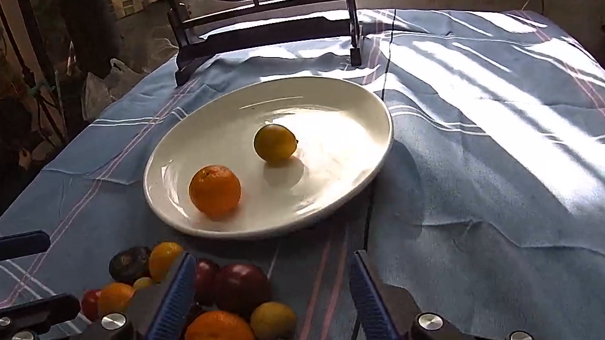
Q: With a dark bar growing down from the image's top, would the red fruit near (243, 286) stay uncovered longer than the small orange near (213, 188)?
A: yes
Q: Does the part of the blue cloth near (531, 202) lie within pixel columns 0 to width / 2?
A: no
